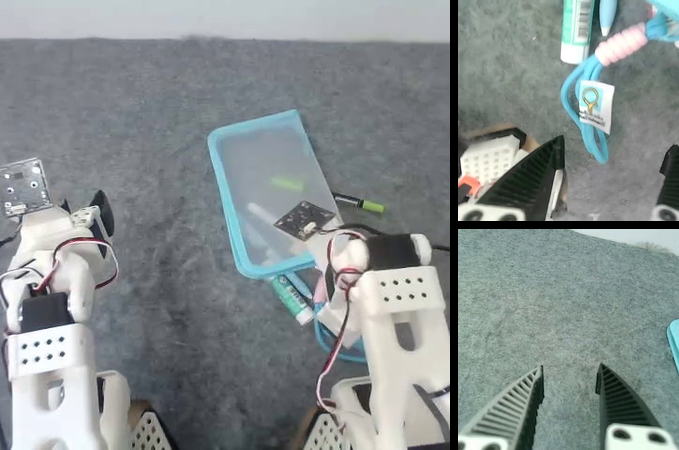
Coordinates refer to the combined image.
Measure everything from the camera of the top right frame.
Depth to the pink bead at (621,43), please. Say it as you would aloud.
Thirteen centimetres.
What's the depth to the green-and-white tube at (577,25)? Say it as you would aloud.
Thirteen centimetres.
Work out how far pixel (563,74) is from the camera's viewpoint. Say it as you would aloud.
Seventeen centimetres.
Compute the depth of the light blue pen at (608,11) in camera coordinates. Say it as you would aloud.
Thirteen centimetres.
Quick one: depth of pixel (470,85)? Say it as you would aloud.
Eighteen centimetres.
